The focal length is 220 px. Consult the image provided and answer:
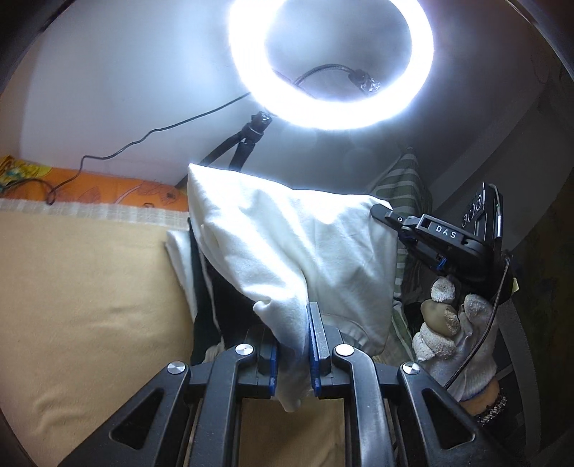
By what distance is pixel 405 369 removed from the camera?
0.063m

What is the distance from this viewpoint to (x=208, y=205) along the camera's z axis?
0.448ft

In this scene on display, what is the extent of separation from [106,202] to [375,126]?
0.588 m

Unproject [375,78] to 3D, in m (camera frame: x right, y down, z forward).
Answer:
(0.139, -0.268, 0.253)

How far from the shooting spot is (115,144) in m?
0.231

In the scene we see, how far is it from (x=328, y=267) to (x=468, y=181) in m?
1.219

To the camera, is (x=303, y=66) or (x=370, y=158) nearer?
(x=303, y=66)

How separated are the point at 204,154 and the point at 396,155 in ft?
1.908

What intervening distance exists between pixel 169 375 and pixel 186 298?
0.655 ft

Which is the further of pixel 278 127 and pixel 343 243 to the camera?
pixel 278 127

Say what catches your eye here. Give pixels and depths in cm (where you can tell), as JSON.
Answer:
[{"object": "white garment", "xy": [287, 247], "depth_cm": 15.7}, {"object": "bed", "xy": [83, 287]}]

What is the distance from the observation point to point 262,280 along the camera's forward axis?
0.110 metres

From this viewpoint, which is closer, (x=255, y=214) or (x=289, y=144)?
(x=255, y=214)

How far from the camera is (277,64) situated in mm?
209

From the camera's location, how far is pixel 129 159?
0.877ft

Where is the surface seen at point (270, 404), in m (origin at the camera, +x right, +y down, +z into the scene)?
(-0.021, 0.186, 0.213)

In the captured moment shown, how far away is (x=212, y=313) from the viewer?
0.632 feet

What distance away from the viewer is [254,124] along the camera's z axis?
0.283 m
